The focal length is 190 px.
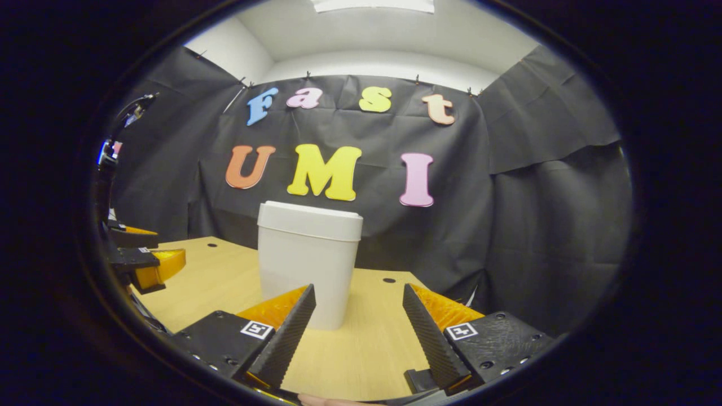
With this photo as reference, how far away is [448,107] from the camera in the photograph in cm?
84.9

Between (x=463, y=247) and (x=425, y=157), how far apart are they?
0.55 meters

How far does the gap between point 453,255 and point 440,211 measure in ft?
0.85

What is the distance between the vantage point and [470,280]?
75.9 cm

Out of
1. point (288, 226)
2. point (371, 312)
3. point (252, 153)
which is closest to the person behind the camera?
point (288, 226)

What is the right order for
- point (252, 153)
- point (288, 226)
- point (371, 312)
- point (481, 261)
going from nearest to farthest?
point (288, 226) < point (371, 312) < point (481, 261) < point (252, 153)

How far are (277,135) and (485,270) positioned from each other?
1.42 metres

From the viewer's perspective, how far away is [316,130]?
892mm

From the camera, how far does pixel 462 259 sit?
78.6cm

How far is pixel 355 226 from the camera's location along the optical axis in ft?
1.03

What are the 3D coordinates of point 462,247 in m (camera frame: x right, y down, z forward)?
(0.494, 0.215, 0.791)

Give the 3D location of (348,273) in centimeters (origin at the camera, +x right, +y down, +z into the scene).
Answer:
(-2.7, 13.7, 32.0)

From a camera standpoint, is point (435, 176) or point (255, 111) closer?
point (435, 176)

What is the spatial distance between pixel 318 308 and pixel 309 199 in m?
0.65

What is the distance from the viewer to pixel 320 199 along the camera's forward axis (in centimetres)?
87.0

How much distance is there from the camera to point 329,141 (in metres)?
0.89

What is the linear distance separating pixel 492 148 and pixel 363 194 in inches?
30.50

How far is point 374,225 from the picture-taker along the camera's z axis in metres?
0.84

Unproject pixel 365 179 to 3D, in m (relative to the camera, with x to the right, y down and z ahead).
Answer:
(0.009, -0.168, 0.871)

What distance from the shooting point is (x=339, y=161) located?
878 mm

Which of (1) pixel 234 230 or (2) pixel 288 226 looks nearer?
(2) pixel 288 226

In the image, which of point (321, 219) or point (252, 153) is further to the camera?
point (252, 153)

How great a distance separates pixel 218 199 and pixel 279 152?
0.50 m
